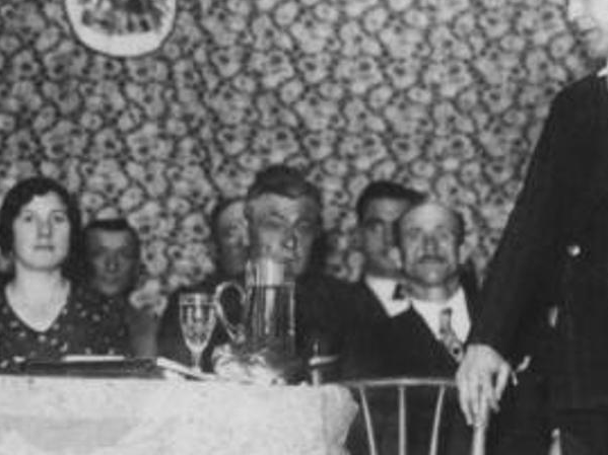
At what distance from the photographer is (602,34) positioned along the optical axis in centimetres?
355

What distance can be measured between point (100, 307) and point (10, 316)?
24cm

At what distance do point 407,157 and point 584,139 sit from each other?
3.40 meters

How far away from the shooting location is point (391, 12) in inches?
276

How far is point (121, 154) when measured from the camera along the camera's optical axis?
6.90 metres

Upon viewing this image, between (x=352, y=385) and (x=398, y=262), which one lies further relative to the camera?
(x=398, y=262)

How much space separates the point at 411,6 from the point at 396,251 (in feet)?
3.64

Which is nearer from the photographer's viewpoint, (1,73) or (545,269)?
(545,269)

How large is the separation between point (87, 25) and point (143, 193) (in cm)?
63

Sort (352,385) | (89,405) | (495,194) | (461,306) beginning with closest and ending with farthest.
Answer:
1. (89,405)
2. (352,385)
3. (461,306)
4. (495,194)

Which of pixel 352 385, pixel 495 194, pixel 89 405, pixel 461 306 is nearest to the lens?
pixel 89 405

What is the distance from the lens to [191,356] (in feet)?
13.6

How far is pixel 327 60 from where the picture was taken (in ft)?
22.9

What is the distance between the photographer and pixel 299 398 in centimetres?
321

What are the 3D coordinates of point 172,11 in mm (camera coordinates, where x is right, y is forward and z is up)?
(-470, 6947, 772)

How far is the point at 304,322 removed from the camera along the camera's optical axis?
5.53 metres

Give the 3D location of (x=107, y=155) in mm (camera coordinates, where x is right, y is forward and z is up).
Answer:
(-697, 6889, 256)

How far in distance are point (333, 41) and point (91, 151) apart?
3.12 ft

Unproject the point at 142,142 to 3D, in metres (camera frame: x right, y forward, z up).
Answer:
(-0.57, 6.90, 0.30)

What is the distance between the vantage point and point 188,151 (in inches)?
272

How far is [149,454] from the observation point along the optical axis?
316 centimetres

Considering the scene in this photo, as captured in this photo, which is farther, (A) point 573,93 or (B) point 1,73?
(B) point 1,73

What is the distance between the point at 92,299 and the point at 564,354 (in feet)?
5.89
